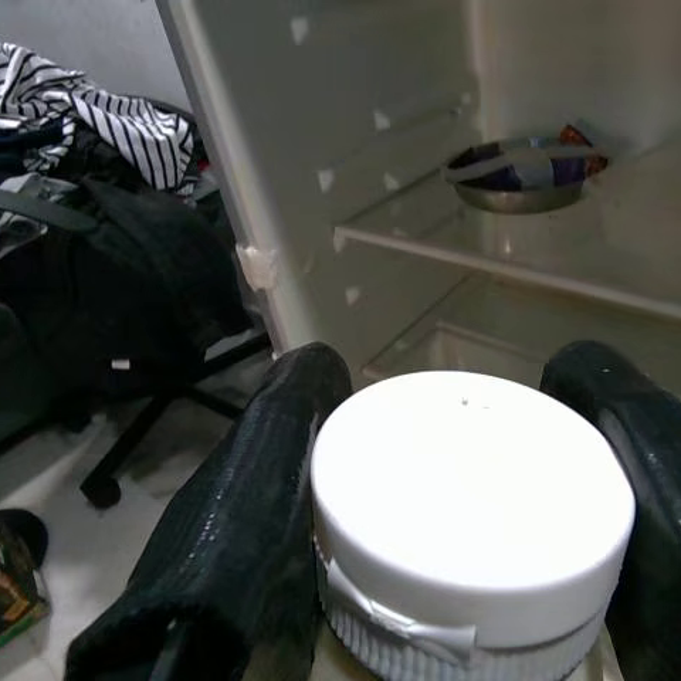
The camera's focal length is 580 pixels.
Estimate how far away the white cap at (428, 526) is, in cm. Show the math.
True span ≈ 3.4 cm
Endpoints: (315, 526), (633, 526)
Apparent span = 633 − 315 = 318 px
Depth = focal length × true span ÷ apparent span = 580 × 3.4 ÷ 318 = 6.2 cm
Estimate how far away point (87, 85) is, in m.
1.017
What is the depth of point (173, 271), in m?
0.909
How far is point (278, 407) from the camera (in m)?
0.073
